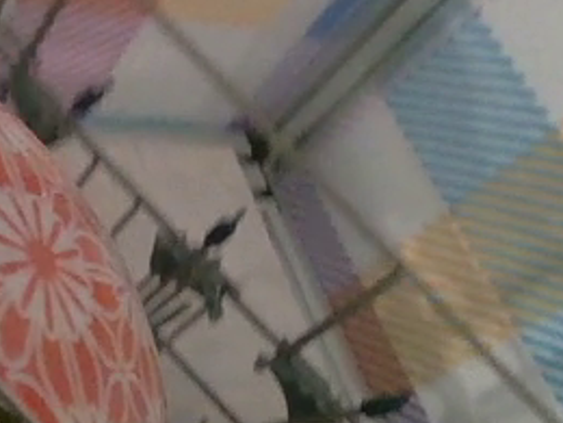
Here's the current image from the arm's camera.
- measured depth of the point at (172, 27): 19.5 inches
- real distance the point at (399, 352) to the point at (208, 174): 7.0 inches
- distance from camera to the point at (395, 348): 23.8 inches
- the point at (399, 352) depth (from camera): 23.8 inches
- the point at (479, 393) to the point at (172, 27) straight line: 11.6 inches
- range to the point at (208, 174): 22.5 inches
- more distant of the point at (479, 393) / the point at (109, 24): The point at (479, 393)
